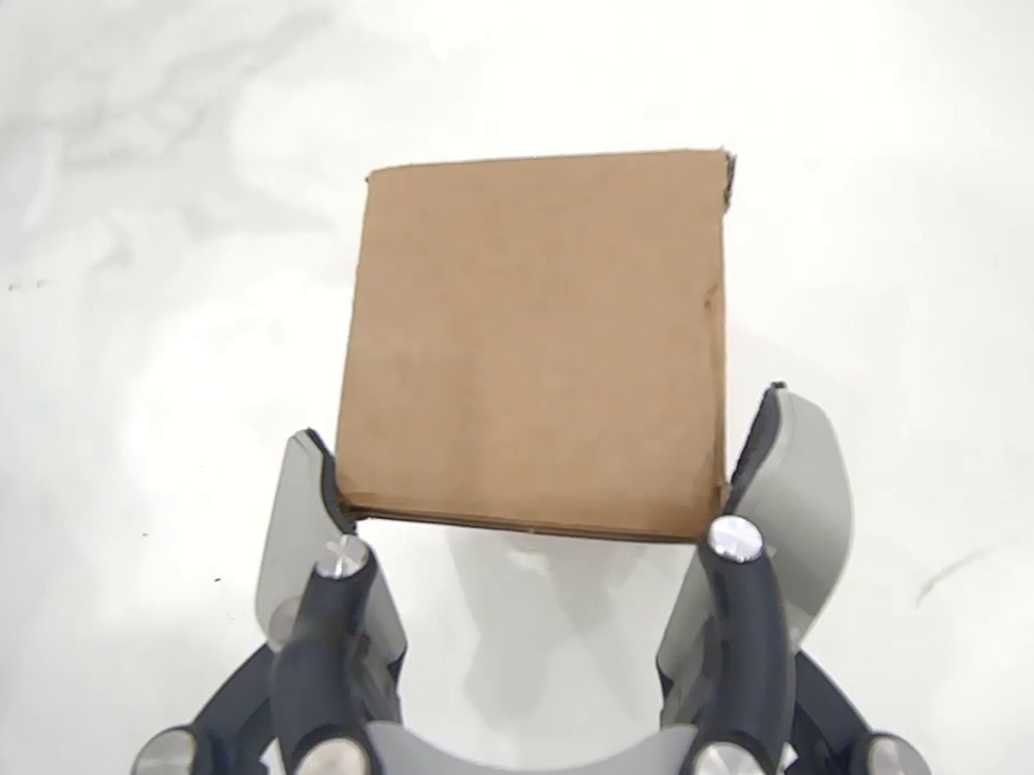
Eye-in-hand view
(1) The cardboard at (535,359) — how wide is it in reality?
[A] 7.4 cm [B] 15.2 cm
Solution: A
(2) How far does the camera sit from the cardboard at (535,359)?
[A] 5.5 cm [B] 10.0 cm [C] 3.0 cm
Solution: B
